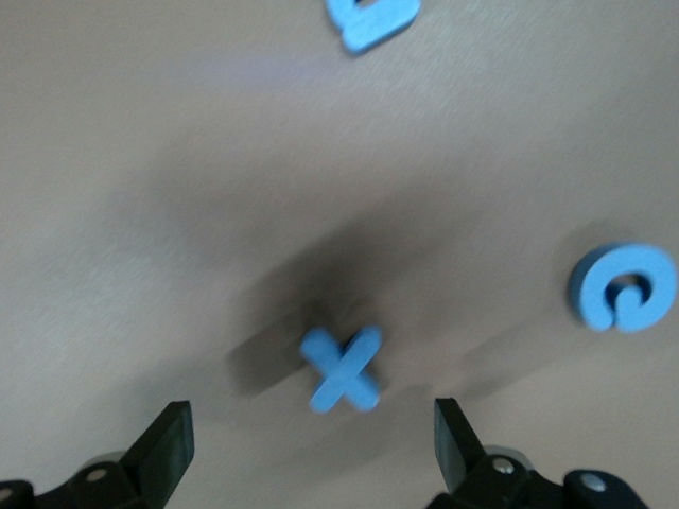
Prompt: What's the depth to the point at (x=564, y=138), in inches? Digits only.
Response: 5.3

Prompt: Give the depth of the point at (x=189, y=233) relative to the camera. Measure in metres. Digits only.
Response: 0.148

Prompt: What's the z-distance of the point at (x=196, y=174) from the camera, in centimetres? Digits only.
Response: 14.2

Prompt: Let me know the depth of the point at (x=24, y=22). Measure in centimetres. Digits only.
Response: 13.1

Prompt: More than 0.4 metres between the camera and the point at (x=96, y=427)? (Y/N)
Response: N

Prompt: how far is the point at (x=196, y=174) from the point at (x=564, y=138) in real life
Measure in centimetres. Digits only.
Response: 12.4

